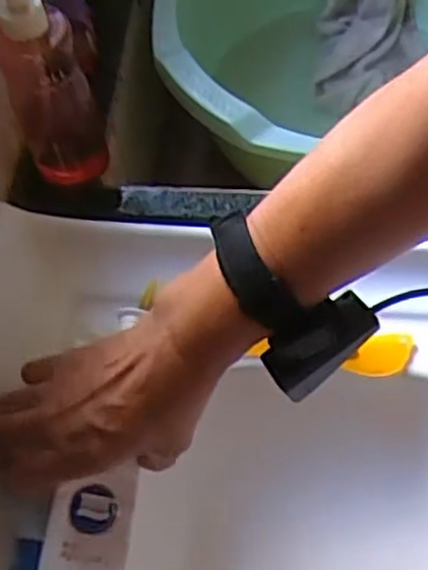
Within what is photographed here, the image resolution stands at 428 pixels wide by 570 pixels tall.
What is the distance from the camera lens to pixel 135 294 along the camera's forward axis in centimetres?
55.9

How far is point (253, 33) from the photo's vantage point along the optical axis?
35.42 inches

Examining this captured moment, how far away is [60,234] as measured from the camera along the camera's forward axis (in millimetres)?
555

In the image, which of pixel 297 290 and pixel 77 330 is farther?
pixel 77 330

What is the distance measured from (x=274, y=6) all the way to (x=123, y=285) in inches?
18.74

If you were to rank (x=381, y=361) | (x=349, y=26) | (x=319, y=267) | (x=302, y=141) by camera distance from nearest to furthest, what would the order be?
(x=319, y=267), (x=381, y=361), (x=302, y=141), (x=349, y=26)

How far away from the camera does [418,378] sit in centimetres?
53.0

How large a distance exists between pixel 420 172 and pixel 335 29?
0.609 m

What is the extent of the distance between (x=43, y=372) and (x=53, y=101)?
0.654 feet

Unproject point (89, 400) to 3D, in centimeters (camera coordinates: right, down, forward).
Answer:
(-7.0, 6.6, 44.5)

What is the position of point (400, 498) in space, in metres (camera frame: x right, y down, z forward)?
(0.138, 0.158, 0.552)

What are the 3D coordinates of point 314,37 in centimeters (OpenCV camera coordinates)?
(12.3, -30.2, 91.4)

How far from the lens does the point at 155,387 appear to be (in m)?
0.435

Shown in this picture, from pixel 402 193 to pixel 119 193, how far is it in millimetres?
331

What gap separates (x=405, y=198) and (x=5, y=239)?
0.299m

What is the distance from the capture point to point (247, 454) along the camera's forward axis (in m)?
0.559

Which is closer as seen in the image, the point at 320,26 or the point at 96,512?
the point at 96,512

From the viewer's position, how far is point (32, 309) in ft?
1.770

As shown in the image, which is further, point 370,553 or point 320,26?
point 320,26

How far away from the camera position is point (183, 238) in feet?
1.823

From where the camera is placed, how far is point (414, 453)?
1.793 feet

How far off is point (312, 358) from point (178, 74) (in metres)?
0.351

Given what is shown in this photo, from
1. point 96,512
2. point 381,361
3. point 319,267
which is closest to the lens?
point 319,267
